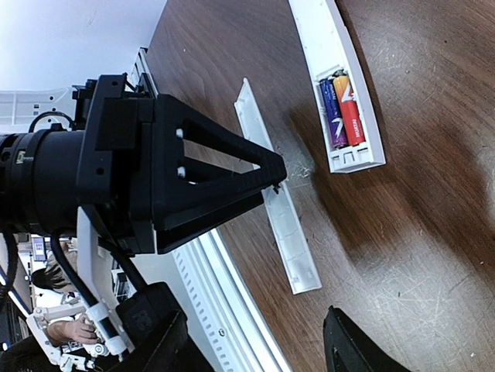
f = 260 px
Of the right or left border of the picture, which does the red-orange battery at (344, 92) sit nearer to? Right.
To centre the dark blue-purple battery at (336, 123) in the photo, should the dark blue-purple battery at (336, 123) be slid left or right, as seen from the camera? Left.
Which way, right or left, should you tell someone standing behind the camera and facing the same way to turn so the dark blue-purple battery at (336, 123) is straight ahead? Right.
